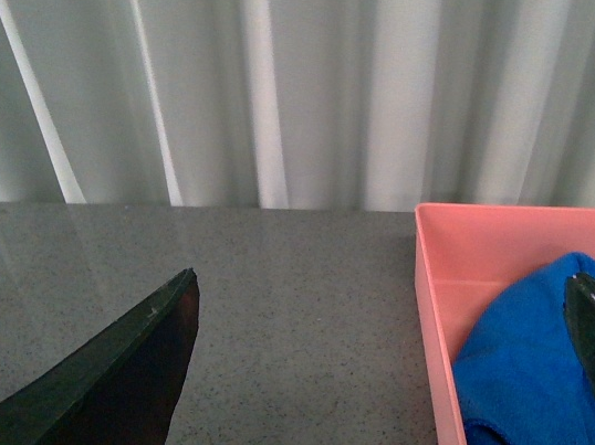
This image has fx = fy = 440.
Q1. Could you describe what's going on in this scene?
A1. A speckled grey surface stretches out in front of a pale grey curtain or pleated backdrop. On the right is an open pink container with a crumpled blue cloth inside, and dark gripper fingers show at the left and right edges.

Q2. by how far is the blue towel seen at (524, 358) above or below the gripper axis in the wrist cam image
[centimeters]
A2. Down: 24.3 cm

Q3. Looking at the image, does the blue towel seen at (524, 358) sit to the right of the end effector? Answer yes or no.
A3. Yes

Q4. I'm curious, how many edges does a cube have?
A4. Twelve edges.

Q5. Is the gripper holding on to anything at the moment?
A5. No, nothing can be seen held between the gripper's dark fingers.

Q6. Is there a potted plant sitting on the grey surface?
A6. No, there isn't.

